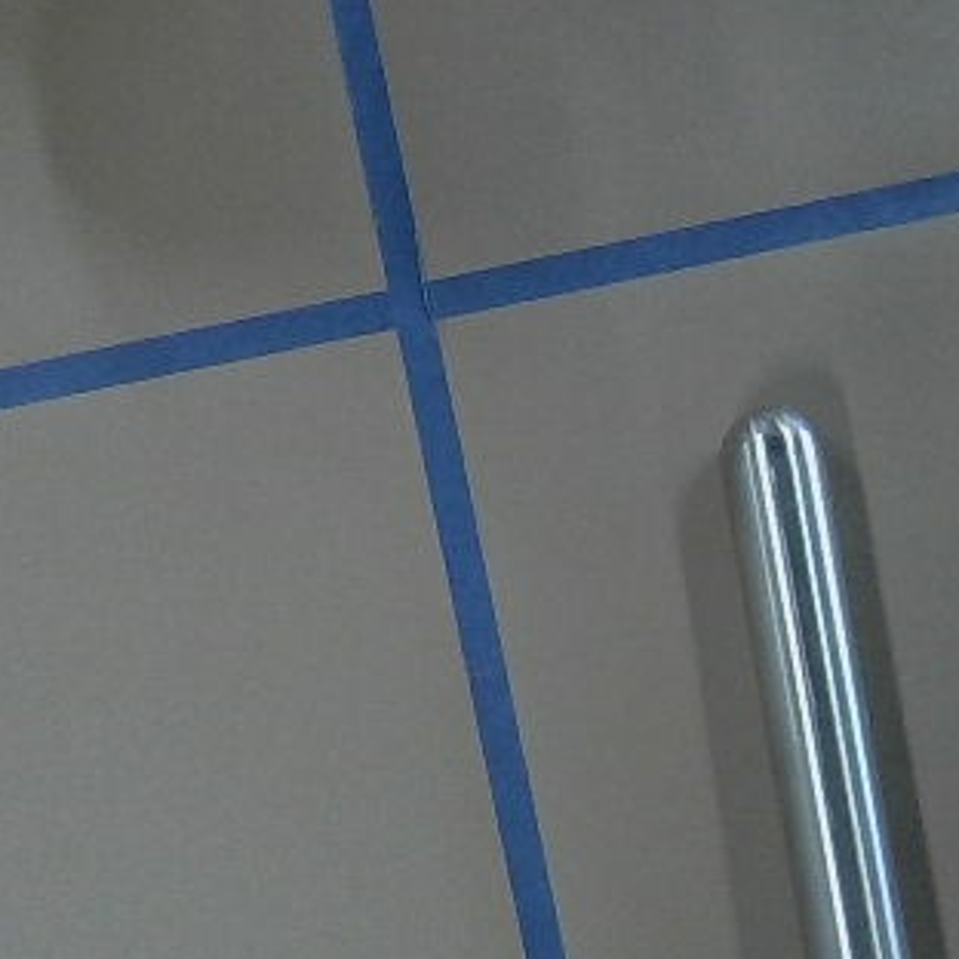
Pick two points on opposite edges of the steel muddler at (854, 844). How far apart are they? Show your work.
Actual span ≈ 2.5 cm
Edge pixels: (793, 853), (897, 838)
Span in the image = √((897 − 793)² + (853 − 838)²) = 105 px
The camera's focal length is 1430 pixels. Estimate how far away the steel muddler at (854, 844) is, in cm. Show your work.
Distance = focal length × actual span ÷ span in the image = 1430 × 2.5 ÷ 105 = 34.0 cm
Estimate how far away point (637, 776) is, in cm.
35.8
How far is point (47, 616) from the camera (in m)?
0.36
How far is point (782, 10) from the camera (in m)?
0.35
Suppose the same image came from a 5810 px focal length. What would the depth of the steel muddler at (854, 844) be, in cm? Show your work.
Distance = focal length × actual span ÷ span in the image = 5810 × 2.5 ÷ 105 = 138.3 cm
